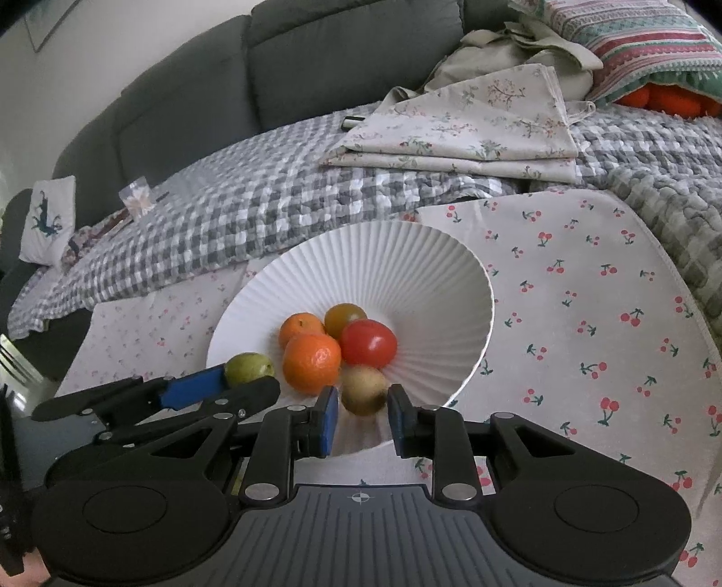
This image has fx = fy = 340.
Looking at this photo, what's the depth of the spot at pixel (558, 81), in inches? Around 12.7 in
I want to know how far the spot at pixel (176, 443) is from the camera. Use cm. Around 7.2 cm
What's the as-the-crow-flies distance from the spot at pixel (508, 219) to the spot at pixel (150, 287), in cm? Around 50.3 cm
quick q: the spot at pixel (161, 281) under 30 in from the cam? Yes
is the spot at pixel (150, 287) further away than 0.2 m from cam Yes
